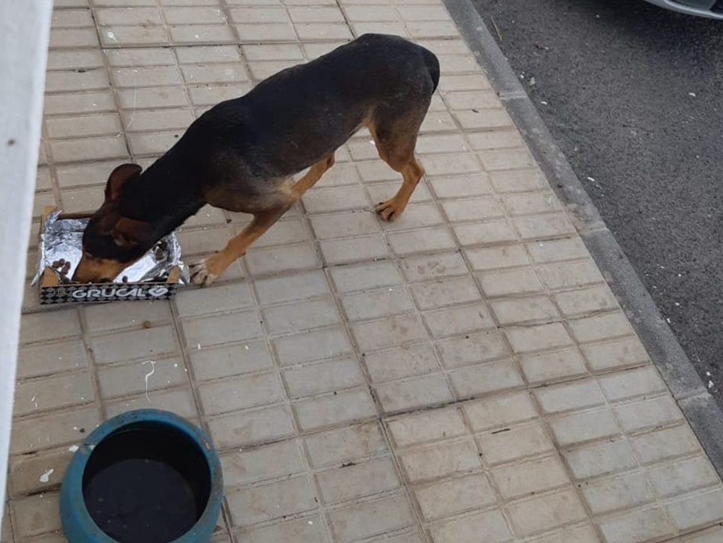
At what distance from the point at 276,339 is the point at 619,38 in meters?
3.56

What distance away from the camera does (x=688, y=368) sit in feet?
12.6

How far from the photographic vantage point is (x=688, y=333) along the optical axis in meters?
4.16

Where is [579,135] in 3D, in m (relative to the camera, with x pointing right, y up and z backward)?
(1.26, 0.78, -4.88)

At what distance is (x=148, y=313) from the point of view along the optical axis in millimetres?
3265

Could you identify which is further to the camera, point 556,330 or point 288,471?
point 556,330

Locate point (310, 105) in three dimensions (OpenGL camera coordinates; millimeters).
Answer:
(-195, 630, -3164)

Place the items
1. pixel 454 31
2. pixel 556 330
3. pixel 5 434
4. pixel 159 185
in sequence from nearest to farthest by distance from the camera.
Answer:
pixel 5 434 < pixel 159 185 < pixel 556 330 < pixel 454 31

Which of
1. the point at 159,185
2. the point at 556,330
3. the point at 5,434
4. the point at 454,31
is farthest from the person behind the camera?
the point at 454,31

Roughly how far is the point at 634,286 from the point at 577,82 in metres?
1.66

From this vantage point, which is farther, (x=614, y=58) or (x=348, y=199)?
(x=614, y=58)

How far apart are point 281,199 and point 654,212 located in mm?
2380

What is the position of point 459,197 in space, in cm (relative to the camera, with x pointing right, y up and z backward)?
(48, 36, -413)

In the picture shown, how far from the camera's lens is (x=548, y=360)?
3.65 m

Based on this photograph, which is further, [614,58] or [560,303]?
[614,58]

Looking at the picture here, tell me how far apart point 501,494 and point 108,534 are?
146 cm

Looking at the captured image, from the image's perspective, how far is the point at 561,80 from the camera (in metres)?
5.17

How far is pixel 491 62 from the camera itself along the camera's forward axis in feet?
16.1

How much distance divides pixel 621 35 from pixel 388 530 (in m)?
4.01

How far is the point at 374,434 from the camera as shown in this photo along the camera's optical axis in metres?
3.21

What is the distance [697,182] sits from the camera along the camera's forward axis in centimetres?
492

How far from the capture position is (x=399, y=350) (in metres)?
3.48

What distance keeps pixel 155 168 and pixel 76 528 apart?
4.20 feet
